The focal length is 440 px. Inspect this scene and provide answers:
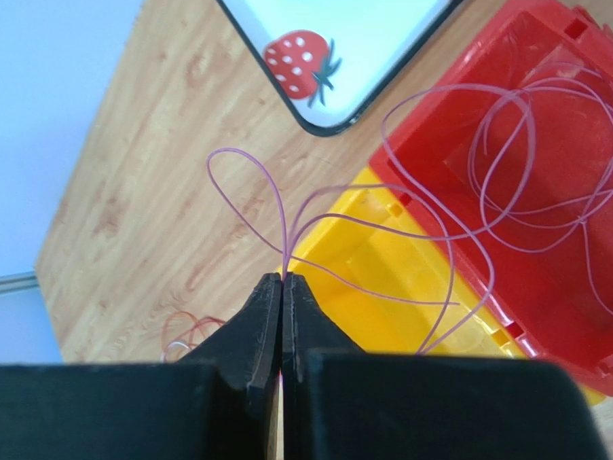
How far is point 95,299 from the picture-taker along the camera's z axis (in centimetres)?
76.5

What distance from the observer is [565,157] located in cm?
26.9

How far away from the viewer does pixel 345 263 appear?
14.98 inches

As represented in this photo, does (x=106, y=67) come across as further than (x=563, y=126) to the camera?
Yes

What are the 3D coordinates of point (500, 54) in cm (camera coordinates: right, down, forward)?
(10.0, -9.1, 23.0)

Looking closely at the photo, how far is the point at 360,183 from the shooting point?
278mm

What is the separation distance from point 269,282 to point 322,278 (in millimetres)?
232

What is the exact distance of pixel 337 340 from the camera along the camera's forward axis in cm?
8.7

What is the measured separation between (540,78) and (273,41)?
9.31 inches

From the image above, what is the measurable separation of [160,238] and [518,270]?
1.522ft

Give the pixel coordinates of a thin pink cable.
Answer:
[465, 86]

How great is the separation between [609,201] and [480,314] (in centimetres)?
10.3

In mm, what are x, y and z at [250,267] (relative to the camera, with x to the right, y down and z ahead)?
(-61, 41, 476)

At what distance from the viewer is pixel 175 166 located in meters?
0.549

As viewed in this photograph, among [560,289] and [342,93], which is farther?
[342,93]

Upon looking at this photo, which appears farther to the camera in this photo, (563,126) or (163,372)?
(563,126)

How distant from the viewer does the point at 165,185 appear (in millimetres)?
572

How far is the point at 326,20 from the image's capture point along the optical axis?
14.61 inches
